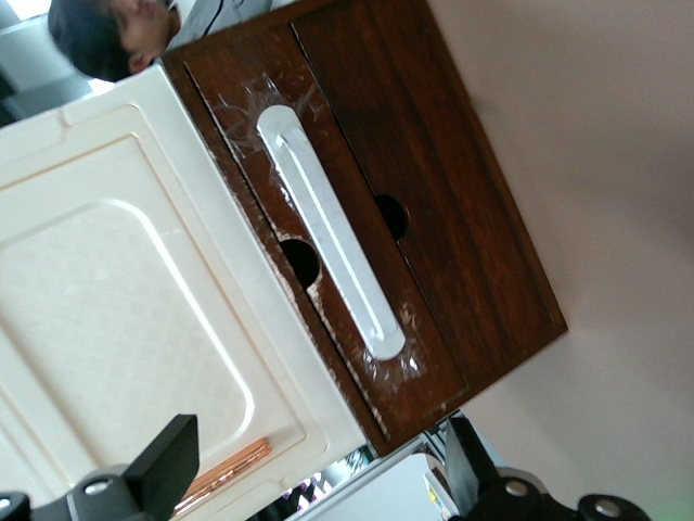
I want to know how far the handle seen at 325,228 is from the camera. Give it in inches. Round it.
12 in
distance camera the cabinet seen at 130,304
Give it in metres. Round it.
0.30 m
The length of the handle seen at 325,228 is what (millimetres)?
214 mm
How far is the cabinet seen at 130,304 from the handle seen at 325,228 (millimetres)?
152 mm
